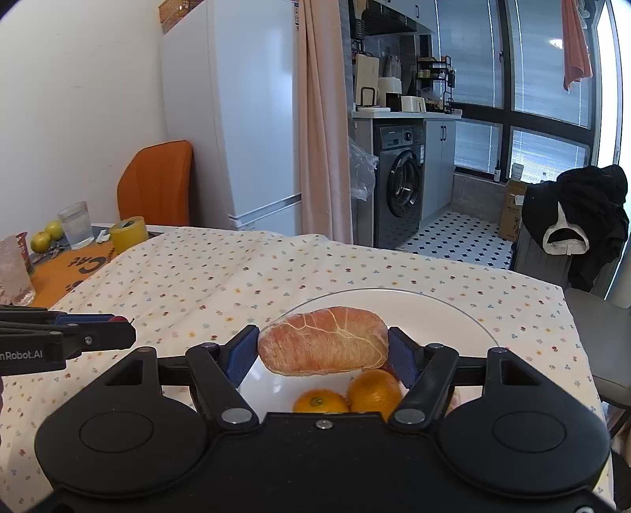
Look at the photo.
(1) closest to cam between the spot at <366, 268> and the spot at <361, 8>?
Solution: the spot at <366, 268>
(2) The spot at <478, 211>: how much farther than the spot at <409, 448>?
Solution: ~90.9 in
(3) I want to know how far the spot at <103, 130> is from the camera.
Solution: ~36.5 in
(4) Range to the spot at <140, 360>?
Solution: ~2.9 in
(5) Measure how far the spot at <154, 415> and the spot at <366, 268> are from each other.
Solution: ~14.2 in
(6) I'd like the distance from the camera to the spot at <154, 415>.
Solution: ~2.0 in
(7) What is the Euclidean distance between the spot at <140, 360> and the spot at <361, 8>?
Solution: ~70.5 in
